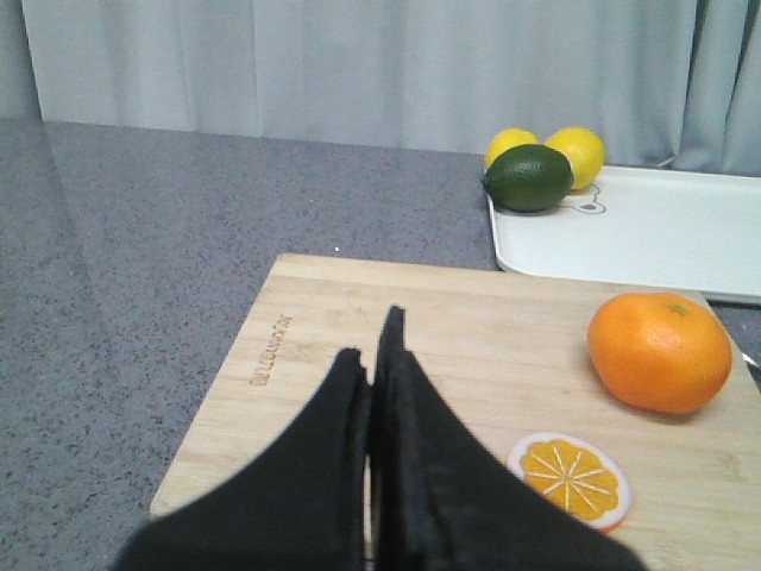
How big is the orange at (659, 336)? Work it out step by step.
Actual span ≈ 6.8 cm
Edge pixels: (659, 292), (659, 412)
Apparent span = 412 − 292 = 120 px
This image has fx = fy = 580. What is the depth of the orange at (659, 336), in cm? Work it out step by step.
Distance from the camera = focal length × actual span / apparent span = 580 × 6.8 / 120 = 32.9 cm
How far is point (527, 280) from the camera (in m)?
0.45
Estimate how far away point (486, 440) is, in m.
0.31
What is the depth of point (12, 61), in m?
0.75
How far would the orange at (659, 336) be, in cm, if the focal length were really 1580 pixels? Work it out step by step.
Distance from the camera = focal length × actual span / apparent span = 1580 × 6.8 / 120 = 89.5 cm
